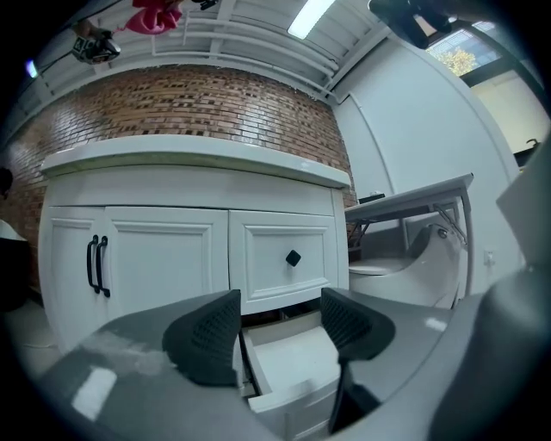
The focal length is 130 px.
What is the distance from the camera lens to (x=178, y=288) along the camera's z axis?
197 mm

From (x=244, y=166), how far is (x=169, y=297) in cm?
31.1

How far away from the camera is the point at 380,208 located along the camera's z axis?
0.49 metres

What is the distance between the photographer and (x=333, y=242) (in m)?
0.35

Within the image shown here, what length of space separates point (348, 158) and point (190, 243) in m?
1.50

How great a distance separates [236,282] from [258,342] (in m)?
0.16

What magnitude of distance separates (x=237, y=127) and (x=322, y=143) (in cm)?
75.8

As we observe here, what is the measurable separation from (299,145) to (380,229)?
3.102ft

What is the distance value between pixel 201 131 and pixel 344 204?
1217mm

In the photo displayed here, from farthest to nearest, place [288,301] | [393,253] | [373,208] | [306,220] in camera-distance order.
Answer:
[393,253] > [373,208] > [306,220] > [288,301]

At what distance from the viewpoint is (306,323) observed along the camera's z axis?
28.0cm

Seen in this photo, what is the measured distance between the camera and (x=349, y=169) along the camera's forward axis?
1149 mm

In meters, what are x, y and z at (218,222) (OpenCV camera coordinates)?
(-0.117, 0.001, 0.246)

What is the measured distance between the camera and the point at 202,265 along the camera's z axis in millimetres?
223

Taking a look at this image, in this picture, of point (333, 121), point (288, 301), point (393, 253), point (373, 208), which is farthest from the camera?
point (333, 121)

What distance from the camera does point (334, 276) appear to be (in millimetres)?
335

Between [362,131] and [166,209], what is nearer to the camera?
[166,209]

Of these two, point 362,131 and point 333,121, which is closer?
point 362,131

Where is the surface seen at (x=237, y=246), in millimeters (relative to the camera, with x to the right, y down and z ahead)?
(-80, 50, 253)

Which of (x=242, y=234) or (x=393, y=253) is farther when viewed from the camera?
(x=393, y=253)

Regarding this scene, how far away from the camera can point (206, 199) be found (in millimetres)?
244

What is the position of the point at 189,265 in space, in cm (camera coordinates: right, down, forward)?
(-16.6, 8.3, 21.4)

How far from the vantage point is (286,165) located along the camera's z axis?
0.936 feet
